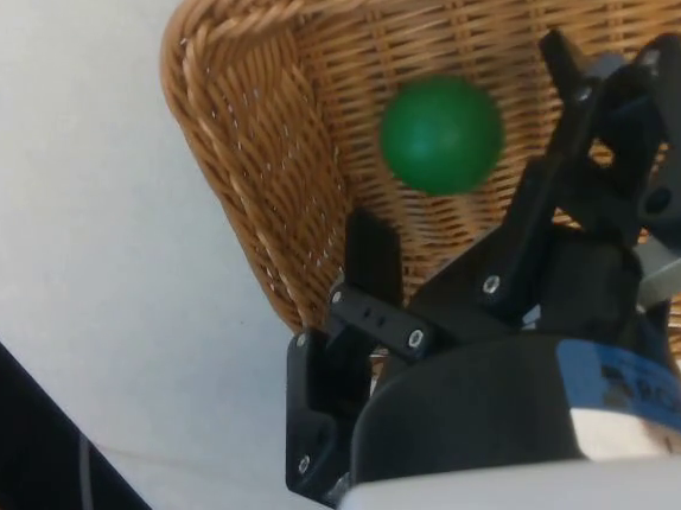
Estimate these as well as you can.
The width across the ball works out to 4 cm.
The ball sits 25 cm from the camera.
